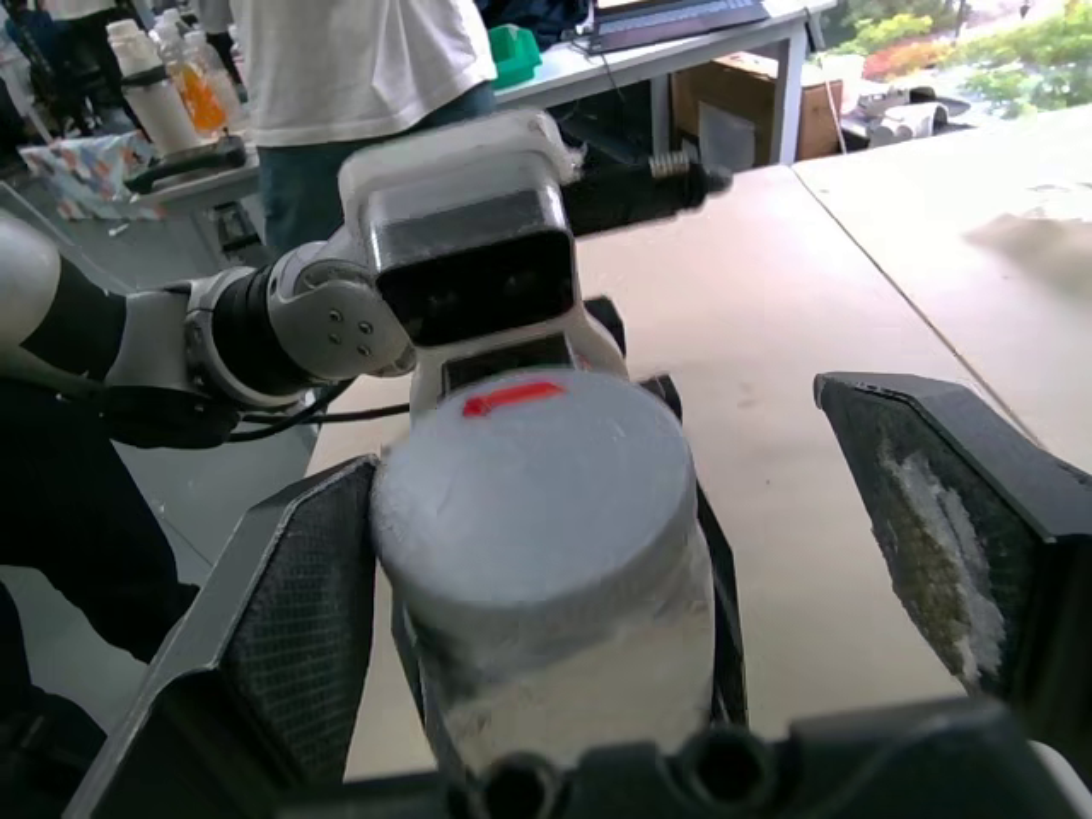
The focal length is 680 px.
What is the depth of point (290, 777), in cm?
6.5
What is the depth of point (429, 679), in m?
0.096
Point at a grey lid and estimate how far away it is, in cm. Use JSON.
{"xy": [533, 497], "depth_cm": 9.2}
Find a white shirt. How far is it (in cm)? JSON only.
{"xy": [362, 69], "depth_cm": 91.4}
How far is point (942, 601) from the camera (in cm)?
7.2
